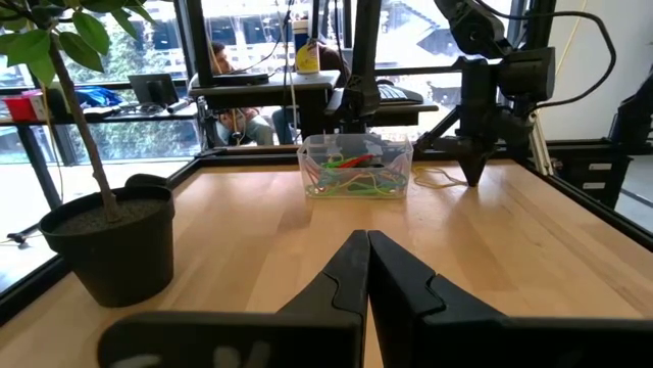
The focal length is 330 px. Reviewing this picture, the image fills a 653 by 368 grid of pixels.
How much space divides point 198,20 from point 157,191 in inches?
33.20

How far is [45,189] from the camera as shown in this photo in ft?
8.31

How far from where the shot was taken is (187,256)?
432 mm

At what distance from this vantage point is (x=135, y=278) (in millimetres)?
336

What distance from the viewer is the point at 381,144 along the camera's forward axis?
63.5 centimetres

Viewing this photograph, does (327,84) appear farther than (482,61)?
Yes

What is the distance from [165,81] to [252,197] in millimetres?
1981

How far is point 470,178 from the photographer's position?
59.6 cm

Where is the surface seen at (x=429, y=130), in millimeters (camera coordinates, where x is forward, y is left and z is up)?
(738, -223, 128)

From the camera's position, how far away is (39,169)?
247.0 cm

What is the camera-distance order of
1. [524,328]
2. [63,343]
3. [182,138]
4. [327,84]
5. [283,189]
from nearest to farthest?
[524,328], [63,343], [283,189], [327,84], [182,138]

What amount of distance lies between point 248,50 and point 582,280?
324.4 centimetres

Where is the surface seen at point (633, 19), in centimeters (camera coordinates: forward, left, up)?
(257.4, -238.0, 131.2)

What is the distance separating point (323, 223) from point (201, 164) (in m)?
0.42

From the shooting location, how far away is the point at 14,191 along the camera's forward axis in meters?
3.11

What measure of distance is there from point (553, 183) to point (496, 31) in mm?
290

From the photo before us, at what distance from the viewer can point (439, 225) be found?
47.7cm

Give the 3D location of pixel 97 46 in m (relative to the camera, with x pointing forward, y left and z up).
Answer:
(0.233, 0.165, 0.100)

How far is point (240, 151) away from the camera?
0.85m

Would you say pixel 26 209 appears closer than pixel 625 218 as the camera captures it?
No

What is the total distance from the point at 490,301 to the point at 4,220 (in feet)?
11.73

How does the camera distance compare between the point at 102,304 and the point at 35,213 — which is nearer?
the point at 102,304

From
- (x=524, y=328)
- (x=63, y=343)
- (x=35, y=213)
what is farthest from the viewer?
(x=35, y=213)
